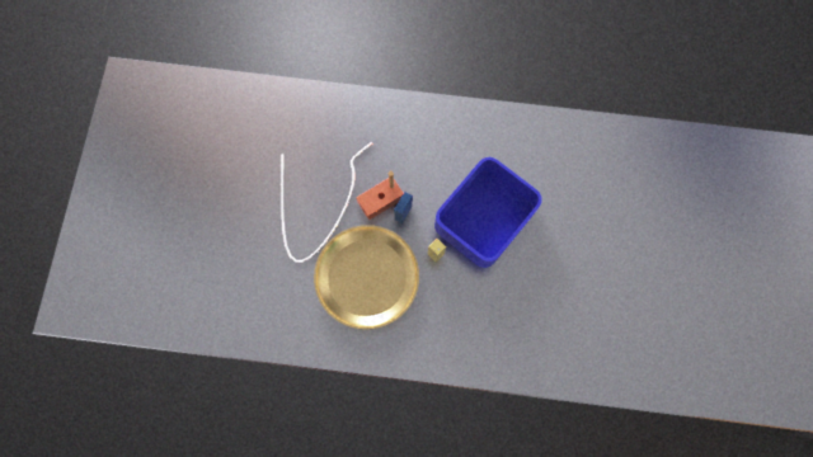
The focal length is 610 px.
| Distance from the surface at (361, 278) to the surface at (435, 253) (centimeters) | 13.8 |
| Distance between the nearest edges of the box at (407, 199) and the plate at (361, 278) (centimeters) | 2.4 |
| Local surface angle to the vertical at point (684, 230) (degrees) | 90 |
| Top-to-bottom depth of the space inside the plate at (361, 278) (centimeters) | 1.4 |
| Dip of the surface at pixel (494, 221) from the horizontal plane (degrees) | 0 |
